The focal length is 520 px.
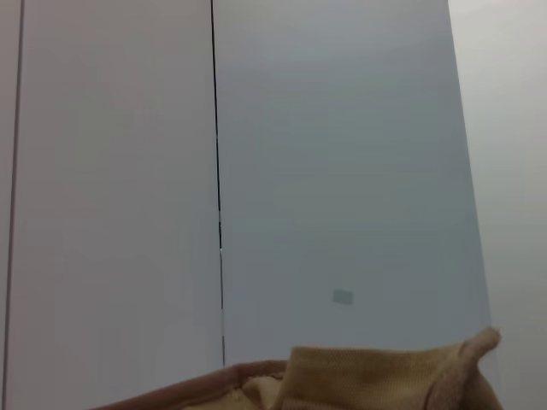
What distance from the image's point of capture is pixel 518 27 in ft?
5.292

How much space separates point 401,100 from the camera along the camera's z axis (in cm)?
81.0

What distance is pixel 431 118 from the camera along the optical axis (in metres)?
0.788

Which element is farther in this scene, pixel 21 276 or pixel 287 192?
pixel 287 192

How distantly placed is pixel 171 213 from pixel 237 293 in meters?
0.178

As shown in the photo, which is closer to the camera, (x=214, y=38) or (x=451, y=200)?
(x=451, y=200)

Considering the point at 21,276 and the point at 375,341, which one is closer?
the point at 21,276

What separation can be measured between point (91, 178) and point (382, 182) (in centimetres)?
42.0

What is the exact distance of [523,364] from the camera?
150.5 cm

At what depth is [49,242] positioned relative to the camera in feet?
1.802

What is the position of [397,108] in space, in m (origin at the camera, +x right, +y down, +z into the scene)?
(0.200, -0.153, 0.809)

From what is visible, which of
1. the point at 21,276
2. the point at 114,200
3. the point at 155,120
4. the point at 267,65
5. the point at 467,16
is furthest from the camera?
the point at 467,16

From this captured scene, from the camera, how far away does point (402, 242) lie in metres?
0.763

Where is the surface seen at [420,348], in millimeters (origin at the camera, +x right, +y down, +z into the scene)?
(210, 195, 724)

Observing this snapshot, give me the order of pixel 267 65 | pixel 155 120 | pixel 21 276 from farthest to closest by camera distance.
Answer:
pixel 267 65, pixel 155 120, pixel 21 276

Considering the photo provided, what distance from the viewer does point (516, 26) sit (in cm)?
161.3

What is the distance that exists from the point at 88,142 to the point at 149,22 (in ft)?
0.830

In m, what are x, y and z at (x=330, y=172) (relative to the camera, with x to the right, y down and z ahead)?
(0.099, -0.055, 0.827)

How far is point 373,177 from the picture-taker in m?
0.800

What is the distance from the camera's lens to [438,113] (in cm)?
78.6

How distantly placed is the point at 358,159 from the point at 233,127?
232 millimetres

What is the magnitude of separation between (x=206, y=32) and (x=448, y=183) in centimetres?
50.2

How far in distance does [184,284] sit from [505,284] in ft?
3.761
